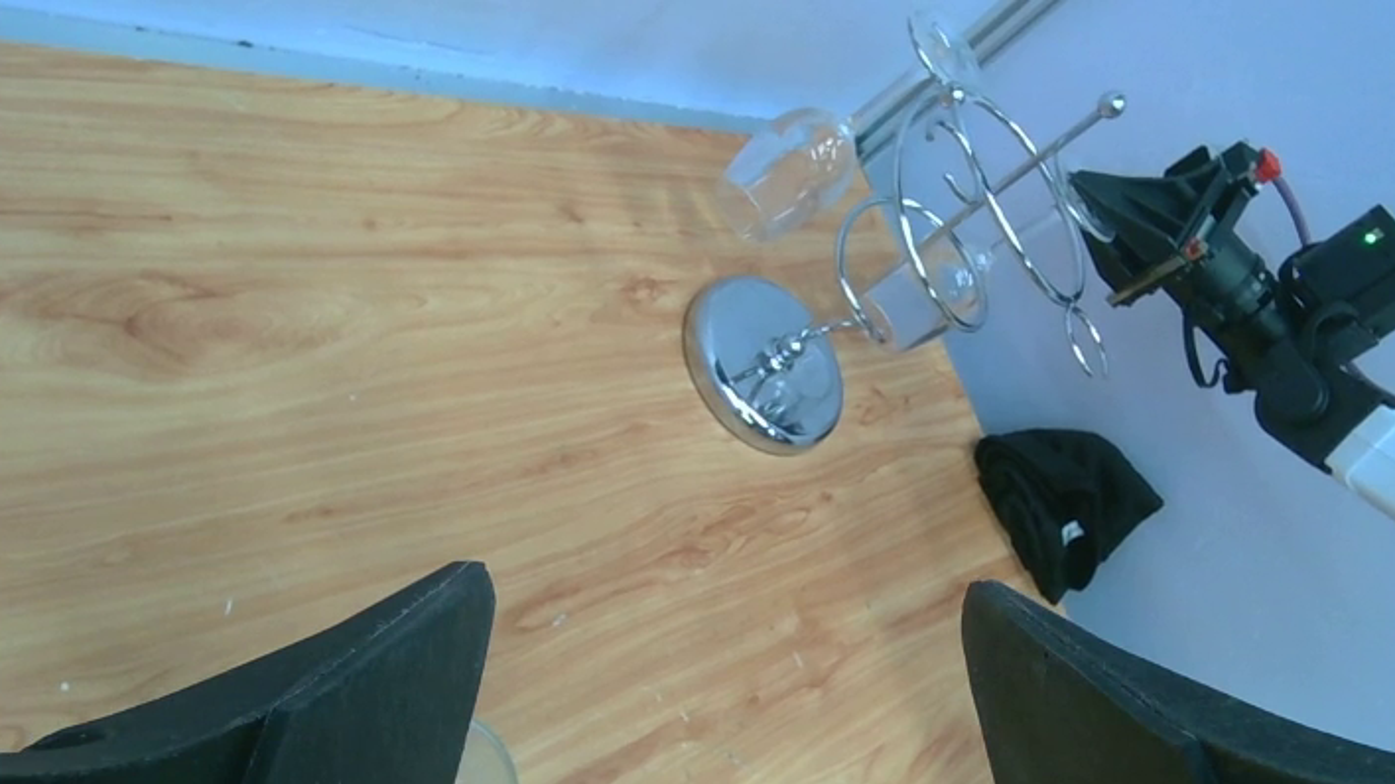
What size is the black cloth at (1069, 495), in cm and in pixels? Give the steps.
Real size ≈ 13.7 cm
Edges: (1029, 430), (1107, 556)
Size in pixels = √((1107 − 1029)² + (556 − 430)²) = 148 px
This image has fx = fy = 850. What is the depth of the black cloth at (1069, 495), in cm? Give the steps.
Depth = focal length × real size / size in pixels = 850 × 13.7 / 148 = 78.7 cm
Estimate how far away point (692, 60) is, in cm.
69.1
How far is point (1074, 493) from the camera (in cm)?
76.7
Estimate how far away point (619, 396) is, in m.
0.565
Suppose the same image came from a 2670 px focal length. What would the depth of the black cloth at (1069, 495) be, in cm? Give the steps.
Depth = focal length × real size / size in pixels = 2670 × 13.7 / 148 = 247.2 cm
